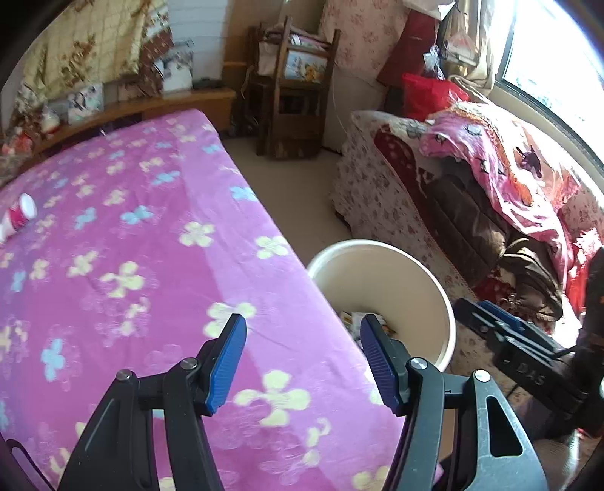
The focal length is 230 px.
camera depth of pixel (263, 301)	19.3 centimeters
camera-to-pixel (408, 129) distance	56.2 centimeters
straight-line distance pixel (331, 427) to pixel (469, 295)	54.1 centimeters
